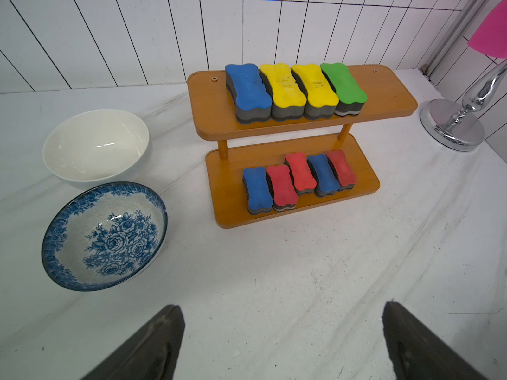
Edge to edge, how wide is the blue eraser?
3.7 centimetres
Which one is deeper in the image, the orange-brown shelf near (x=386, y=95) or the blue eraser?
the orange-brown shelf
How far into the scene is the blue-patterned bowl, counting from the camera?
27.0 centimetres
